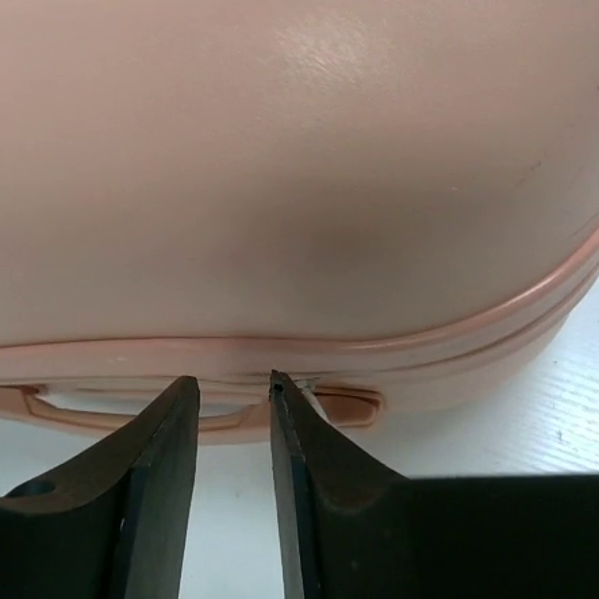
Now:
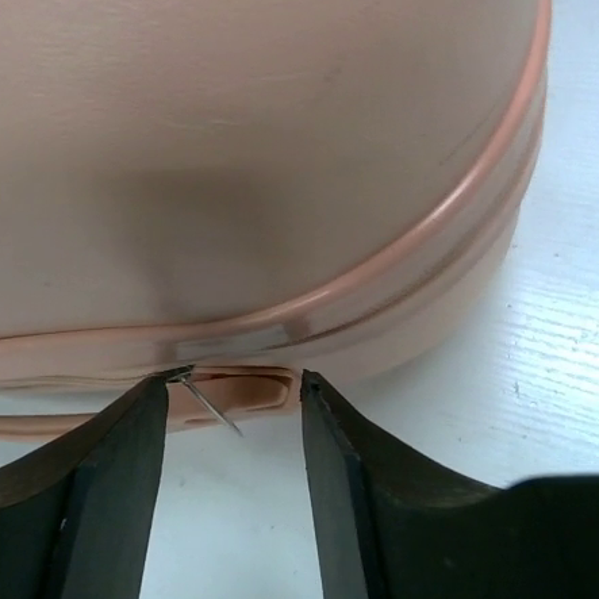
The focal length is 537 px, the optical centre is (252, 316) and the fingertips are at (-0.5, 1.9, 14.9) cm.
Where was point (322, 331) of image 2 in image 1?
[421, 363]
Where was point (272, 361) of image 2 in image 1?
[369, 383]
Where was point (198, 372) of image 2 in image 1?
[310, 385]
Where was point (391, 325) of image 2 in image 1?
[472, 366]
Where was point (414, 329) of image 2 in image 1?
[482, 373]
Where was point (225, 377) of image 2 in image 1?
[323, 396]
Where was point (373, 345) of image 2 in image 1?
[450, 381]
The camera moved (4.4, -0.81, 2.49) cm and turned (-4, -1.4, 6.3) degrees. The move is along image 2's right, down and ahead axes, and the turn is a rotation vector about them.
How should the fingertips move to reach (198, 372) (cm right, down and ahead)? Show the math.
In image 1: (310, 385)
Lens distortion: small
Corrected for the turn = (310, 385) rotated by (4, 1.4, -6.3) degrees = (328, 340)
Shift in x = 328 - 198 = 130 px
Pixels from centre = 328 - 252 = 76 px
Depth = (focal length * move right - pixels from centre * move ahead) / shift = (537 * 4.4 - 76 * 2.49) / 130 = (2362.8 - 189.24) / 130 = 2173.56 / 130 = 16.7 cm
Right of the camera = (x - centre x) * depth / focal length = (198 - 252) * 16.7 / 537 = -1.7 cm
Down from the camera = (y - centre y) * depth / focal length = (372 - 316) * 16.7 / 537 = 1.7 cm
Offset = (right, down, depth) - fingertips = (-1.7, 1.7, 16.7) - (-0.5, 1.9, 14.9) = (-1.2, -0.2, 1.8) cm
Between the fingers? maybe
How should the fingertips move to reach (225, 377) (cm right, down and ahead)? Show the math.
In image 1: (323, 396)
Lens distortion: small
Corrected for the turn = (323, 396) rotated by (4, 1.4, -6.3) degrees = (342, 349)
Shift in x = 342 - 225 = 117 px
Pixels from centre = 342 - 252 = 90 px
Depth = (focal length * move right - pixels from centre * move ahead) / shift = (537 * 4.4 - 90 * 2.49) / 117 = (2362.8 - 224.1) / 117 = 2138.7 / 117 = 18.3 cm
Right of the camera = (x - centre x) * depth / focal length = (225 - 252) * 18.3 / 537 = -0.9 cm
Down from the camera = (y - centre y) * depth / focal length = (377 - 316) * 18.3 / 537 = 2.1 cm
Offset = (right, down, depth) - fingertips = (-0.9, 2.1, 18.3) - (-0.5, 1.9, 14.9) = (-0.4, 0.2, 3.4) cm
Between the fingers? no
